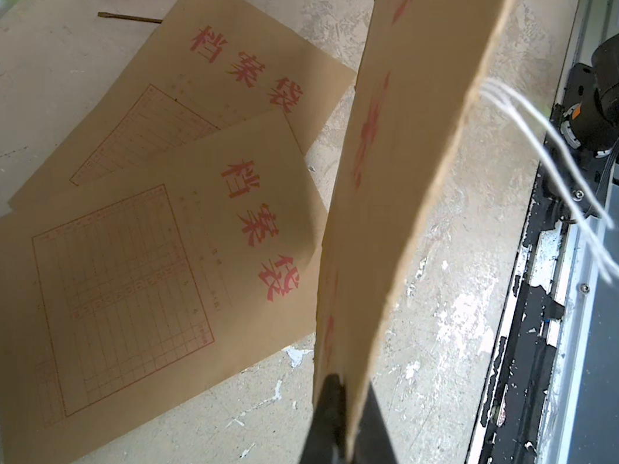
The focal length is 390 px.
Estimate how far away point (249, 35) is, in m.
0.500
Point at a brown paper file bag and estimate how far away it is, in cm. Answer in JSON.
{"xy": [153, 277], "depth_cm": 39.6}
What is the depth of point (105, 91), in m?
0.479
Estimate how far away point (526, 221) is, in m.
0.460
